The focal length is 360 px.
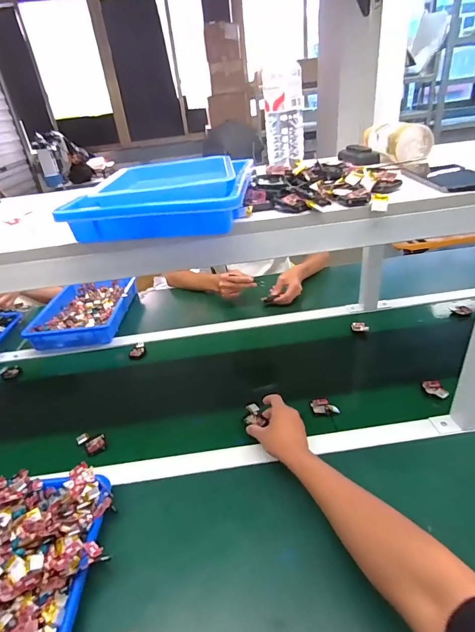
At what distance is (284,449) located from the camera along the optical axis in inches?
21.99

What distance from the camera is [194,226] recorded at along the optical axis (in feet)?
1.325

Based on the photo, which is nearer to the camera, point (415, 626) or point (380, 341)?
point (415, 626)

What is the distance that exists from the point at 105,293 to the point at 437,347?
1021 mm

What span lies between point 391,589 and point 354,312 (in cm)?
70.8

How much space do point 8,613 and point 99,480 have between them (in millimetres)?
184

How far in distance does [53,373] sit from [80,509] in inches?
19.87

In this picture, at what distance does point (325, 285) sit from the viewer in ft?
3.948

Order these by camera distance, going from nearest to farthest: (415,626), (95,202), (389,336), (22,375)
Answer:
(415,626) < (95,202) < (22,375) < (389,336)

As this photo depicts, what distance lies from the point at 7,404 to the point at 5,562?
736 mm

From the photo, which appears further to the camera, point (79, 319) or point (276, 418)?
point (79, 319)

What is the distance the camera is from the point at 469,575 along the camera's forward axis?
1.139 ft

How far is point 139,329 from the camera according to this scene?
1.201 metres

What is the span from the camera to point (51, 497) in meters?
0.555

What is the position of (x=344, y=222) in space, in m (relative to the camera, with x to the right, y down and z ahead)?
(0.143, -0.124, 0.479)

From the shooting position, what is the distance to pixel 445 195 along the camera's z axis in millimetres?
472

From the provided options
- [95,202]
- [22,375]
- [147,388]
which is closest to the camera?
[95,202]

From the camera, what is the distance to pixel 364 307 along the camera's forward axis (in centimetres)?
99.2

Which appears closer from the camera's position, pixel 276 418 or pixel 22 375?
pixel 276 418

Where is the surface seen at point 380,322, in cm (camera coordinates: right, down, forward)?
(41.4, 2.0, 104.7)

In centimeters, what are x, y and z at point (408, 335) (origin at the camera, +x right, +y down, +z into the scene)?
(47.5, 5.4, 100.3)

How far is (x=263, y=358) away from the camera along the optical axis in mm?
1362

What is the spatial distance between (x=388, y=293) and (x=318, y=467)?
75.34 inches
